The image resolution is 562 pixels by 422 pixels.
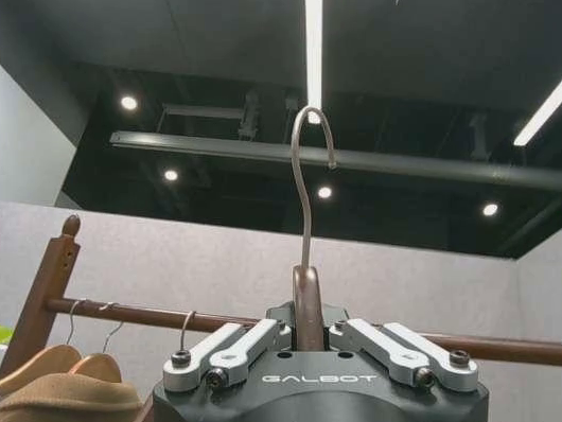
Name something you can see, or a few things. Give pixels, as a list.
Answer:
- rack bar (512, 350)
- hook (299, 174)

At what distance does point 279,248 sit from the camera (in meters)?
2.463

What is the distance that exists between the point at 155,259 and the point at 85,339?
586 mm

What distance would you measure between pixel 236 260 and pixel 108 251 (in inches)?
30.69

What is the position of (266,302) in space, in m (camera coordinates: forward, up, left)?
(2.285, -0.506, 0.078)

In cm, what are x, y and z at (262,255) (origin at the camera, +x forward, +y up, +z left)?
(245.1, -26.0, 10.8)

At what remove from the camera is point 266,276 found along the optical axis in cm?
239.2

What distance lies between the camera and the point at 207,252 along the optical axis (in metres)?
2.473

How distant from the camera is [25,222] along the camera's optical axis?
2.636 meters

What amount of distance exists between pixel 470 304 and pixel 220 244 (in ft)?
4.783

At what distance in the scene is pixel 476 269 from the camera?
2.339m

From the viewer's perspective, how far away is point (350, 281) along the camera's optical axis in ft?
7.686

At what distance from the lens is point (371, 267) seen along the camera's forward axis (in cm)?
237.2

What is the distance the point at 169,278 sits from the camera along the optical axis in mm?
2411

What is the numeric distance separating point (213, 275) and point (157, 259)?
357 millimetres
